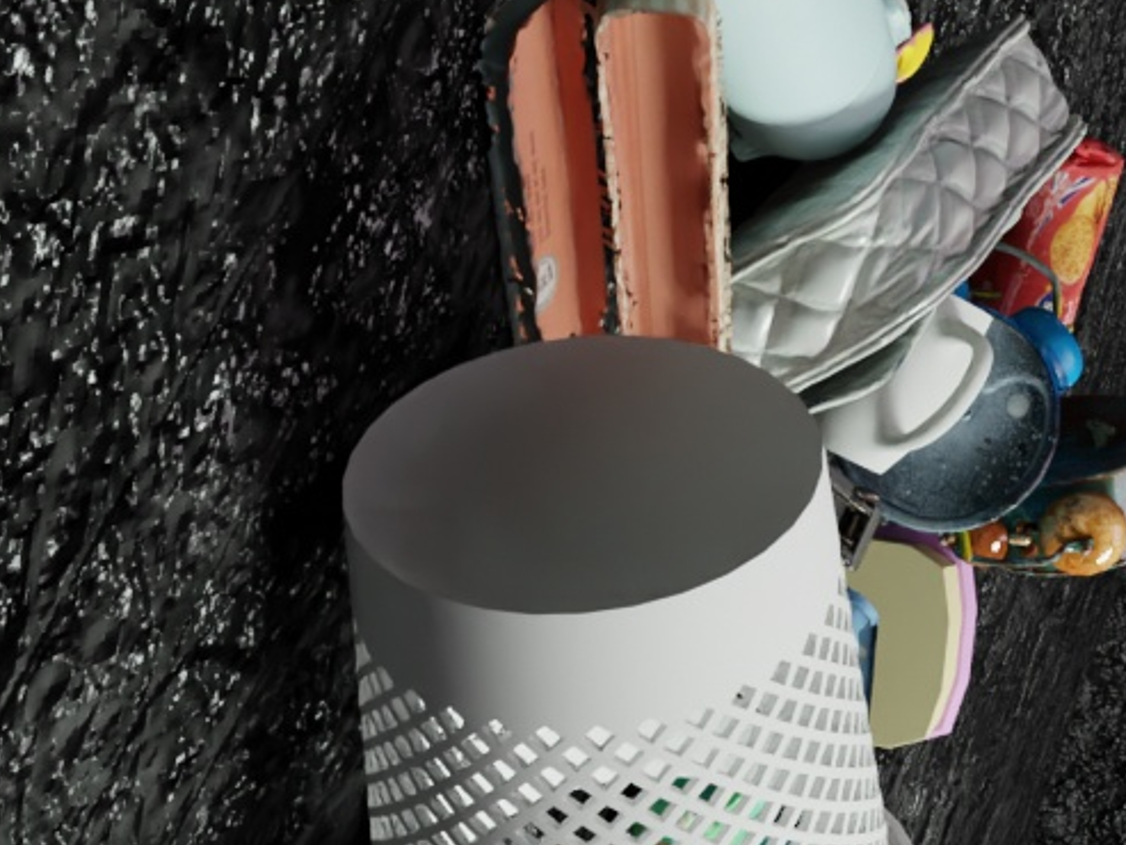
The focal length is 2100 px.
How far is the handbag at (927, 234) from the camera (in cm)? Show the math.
Opposite edges: (1045, 58), (744, 360)
Physical size ≈ 16.4 cm
Size in the image = sqrt((1045 - 744)^2 + (360 - 58)^2) = 426 px
Depth = focal length * physical size / size in the image = 2100 * 16.4 / 426 = 80.8 cm
